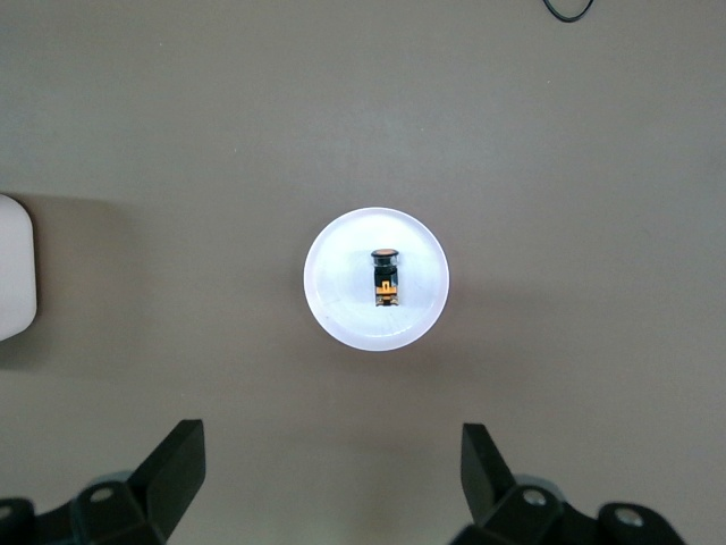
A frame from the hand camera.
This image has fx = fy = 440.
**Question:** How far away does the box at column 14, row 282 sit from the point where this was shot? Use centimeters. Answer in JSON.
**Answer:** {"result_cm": 56}

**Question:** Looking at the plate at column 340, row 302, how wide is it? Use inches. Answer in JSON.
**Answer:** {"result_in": 7}

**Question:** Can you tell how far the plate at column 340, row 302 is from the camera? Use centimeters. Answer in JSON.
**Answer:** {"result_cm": 58}

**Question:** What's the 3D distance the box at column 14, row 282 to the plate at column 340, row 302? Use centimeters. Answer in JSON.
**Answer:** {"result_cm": 42}

